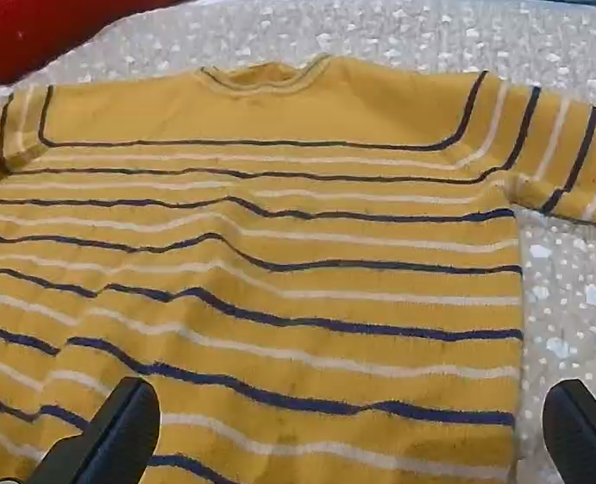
How far from the camera would you say the surface at 210,358 is in mm? Just the number.
Answer: 217
How far away from the viewer does the surface at 427,424 sit in mm? Just the number.
Answer: 182
Determine the distance from the surface at 170,440 to the surface at 473,403. Measure in mm. Just the number.
Answer: 114
